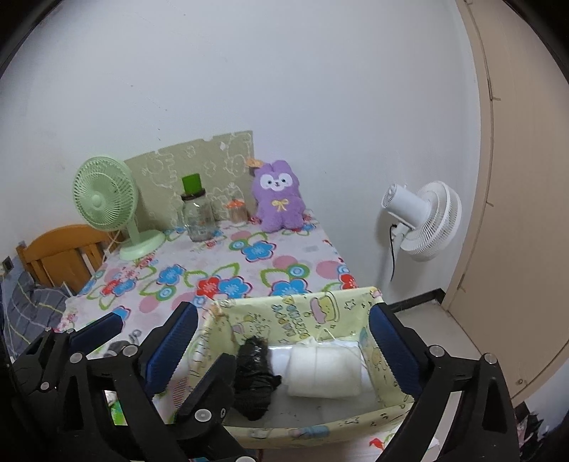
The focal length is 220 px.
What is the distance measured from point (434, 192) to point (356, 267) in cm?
46.5

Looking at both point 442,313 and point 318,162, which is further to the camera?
point 442,313

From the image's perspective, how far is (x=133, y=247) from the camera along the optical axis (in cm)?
57.3

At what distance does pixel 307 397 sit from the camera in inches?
8.27

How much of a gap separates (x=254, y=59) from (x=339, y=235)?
702 millimetres

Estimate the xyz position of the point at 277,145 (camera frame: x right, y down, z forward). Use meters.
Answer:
(-0.018, -0.311, 0.645)

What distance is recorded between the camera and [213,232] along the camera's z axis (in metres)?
0.622

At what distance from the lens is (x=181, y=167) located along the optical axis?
633 millimetres

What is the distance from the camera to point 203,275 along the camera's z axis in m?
0.461

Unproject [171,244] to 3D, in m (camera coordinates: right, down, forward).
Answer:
(-0.345, 0.001, 0.616)

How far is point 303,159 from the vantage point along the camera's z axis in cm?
67.7

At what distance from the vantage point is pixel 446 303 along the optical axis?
1074 mm

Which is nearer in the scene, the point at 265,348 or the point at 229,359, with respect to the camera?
the point at 229,359

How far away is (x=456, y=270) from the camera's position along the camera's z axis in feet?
3.218

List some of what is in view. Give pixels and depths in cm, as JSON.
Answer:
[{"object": "storage box", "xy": [320, 309], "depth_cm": 24.7}]

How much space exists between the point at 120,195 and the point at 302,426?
0.602 m

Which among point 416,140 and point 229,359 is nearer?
point 229,359

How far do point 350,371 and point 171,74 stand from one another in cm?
84.9
